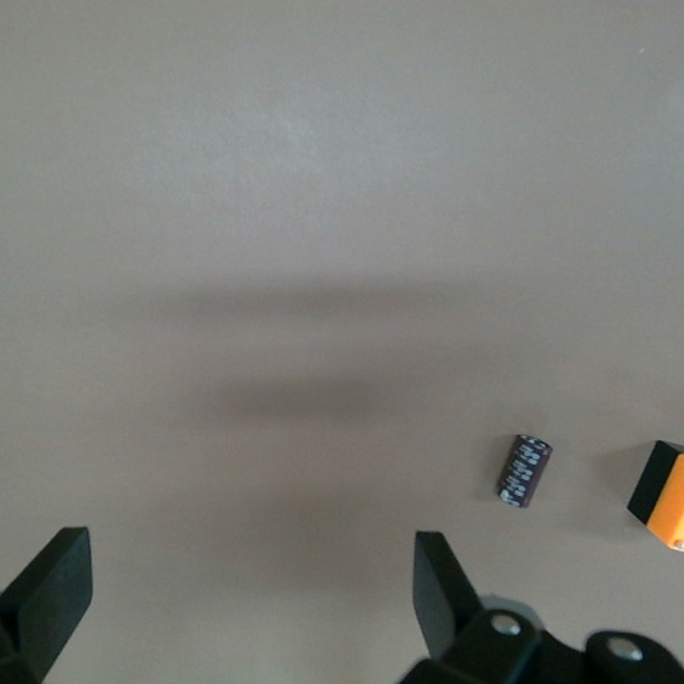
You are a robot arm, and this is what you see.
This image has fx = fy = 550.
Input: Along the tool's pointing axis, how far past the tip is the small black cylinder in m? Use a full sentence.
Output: Looking down the gripper's axis, the fingertips are behind the small black cylinder by 0.324 metres.
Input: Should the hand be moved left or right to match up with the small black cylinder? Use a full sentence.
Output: In the photo, the small black cylinder is found to the right of the gripper.
